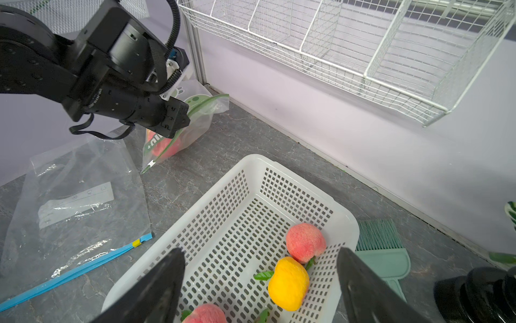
jaw tips to the basket @ [251, 160] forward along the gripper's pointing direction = 30.4 centimetres
sideways offset of the basket @ [251, 160] from fingertips = left by 2.1 centimetres
